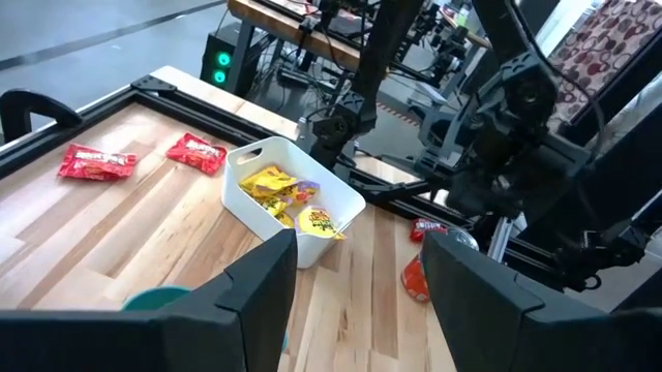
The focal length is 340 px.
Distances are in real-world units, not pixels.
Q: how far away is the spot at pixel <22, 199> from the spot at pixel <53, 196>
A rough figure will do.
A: It's about 0.03 m.
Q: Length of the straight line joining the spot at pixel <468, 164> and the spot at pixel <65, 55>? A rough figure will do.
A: Looks like 2.68 m.
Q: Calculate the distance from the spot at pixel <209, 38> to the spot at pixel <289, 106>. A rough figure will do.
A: My estimate is 0.71 m.
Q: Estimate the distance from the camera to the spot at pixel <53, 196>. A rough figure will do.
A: The camera is 0.41 m from the spot at pixel <53, 196>.
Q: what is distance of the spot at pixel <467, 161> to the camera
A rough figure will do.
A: I'd estimate 0.50 m.
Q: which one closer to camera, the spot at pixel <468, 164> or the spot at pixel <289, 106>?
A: Should be the spot at pixel <468, 164>.
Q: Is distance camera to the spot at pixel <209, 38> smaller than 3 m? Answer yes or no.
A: Yes
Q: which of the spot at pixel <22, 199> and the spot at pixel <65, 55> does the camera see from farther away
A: Probably the spot at pixel <65, 55>.
